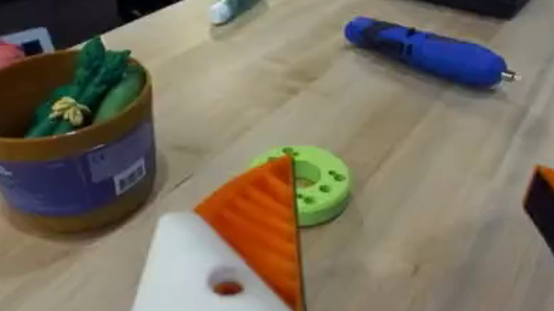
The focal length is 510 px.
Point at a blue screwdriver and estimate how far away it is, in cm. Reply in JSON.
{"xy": [423, 50], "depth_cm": 60.0}
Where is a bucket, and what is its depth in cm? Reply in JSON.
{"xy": [62, 139], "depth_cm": 33.8}
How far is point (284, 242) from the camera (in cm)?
14.7
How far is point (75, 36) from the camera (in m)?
2.823
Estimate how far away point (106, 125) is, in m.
0.351
